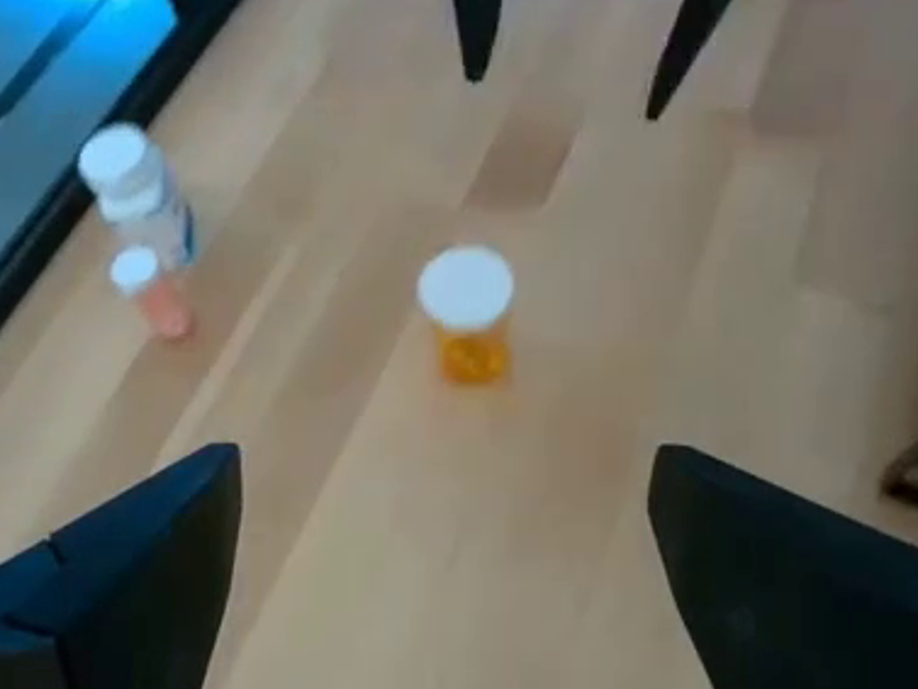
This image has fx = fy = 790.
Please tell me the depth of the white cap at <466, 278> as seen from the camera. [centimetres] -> 37.7 centimeters
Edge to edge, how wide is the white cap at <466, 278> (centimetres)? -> 4.4 centimeters
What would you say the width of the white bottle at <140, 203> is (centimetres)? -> 4.5 centimeters
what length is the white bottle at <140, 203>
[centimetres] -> 9.1 centimeters
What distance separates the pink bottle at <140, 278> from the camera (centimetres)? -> 41.7 centimeters
